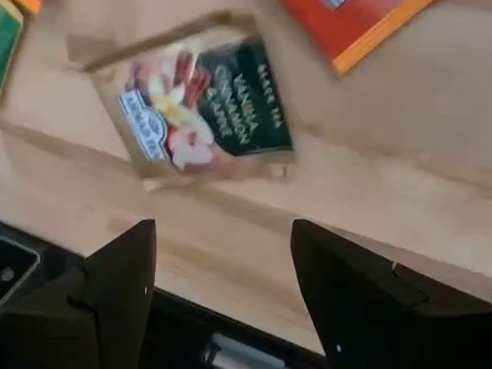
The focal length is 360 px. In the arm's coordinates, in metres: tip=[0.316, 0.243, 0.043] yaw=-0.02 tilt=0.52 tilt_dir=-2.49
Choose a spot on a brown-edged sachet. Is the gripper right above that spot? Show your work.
Brown-edged sachet: pixel (201, 108)
Going straight down, the gripper lands at: (270, 152)
Offset right in the image ≈ -0.029 m
Offset up in the image ≈ 0.014 m
Image right, in the arm's axes = (cos(yaw), sin(yaw)) = (cos(-0.02), sin(-0.02)) = (1.000, -0.020)
Image up, in the arm's axes = (-sin(yaw), cos(yaw)) = (0.020, 1.000)
Move = offset right × image right + offset up × image up = -0.029 × (1.000, -0.020) + 0.014 × (0.020, 1.000) = (-0.029, 0.015) m
Goal = tip + move = (0.316, 0.243) + (-0.029, 0.015) = (0.287, 0.258) m
Distance to move = √((-0.029)² + 0.015²) = 0.033 m
Lined up (within 0.02 m)? 0.033 ≥ 0.02, so no
